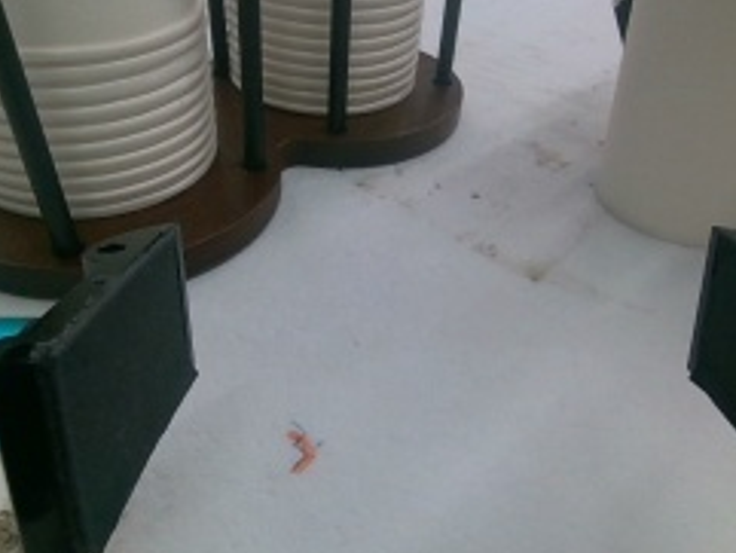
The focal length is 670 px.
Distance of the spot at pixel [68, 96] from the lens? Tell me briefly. Maybe 16.5 cm.
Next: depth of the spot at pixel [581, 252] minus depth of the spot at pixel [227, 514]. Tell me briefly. Just about 7.7 cm.
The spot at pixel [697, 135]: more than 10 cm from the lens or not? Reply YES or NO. YES
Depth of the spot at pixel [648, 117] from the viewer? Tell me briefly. 20.3 cm from the camera.
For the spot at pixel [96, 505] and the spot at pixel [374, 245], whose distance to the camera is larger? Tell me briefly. The spot at pixel [374, 245], it's more distant.
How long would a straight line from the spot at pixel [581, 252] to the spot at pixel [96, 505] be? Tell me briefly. Somewhere around 17.3 cm.
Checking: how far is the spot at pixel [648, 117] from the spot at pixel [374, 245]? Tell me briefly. roughly 9.5 cm
